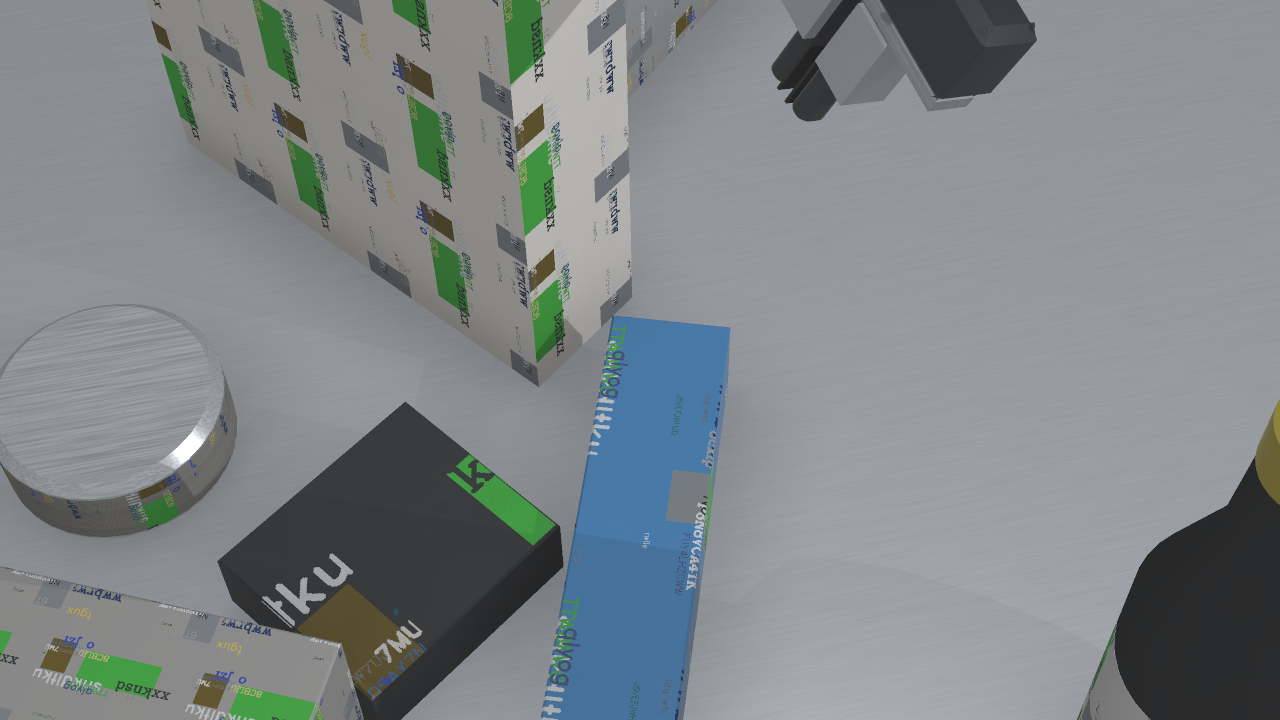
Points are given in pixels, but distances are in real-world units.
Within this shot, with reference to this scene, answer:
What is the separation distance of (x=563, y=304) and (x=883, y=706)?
0.186 metres

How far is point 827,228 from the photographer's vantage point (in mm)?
784

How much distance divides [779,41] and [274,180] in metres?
0.226

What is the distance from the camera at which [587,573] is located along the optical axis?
0.652m

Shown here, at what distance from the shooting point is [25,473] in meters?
0.682

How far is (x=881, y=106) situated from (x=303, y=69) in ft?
0.839

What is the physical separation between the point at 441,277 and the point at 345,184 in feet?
0.166

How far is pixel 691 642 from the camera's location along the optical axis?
2.176 ft

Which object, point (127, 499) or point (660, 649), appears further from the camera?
point (127, 499)

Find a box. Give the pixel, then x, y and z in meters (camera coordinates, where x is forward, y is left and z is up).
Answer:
(397, 560), at (0.665, 0.083, -0.068)

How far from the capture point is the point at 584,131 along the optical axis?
659 mm

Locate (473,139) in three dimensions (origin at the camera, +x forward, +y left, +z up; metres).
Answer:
(0.644, 0.055, 0.073)

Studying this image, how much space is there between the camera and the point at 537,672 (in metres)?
0.673

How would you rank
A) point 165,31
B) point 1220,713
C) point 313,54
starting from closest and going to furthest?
1. point 1220,713
2. point 313,54
3. point 165,31

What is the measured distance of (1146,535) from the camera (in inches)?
27.61

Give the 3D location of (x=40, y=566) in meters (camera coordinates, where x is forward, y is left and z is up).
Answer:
(0.699, 0.215, -0.074)

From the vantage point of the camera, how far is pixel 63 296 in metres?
0.769

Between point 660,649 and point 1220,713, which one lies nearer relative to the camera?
point 1220,713
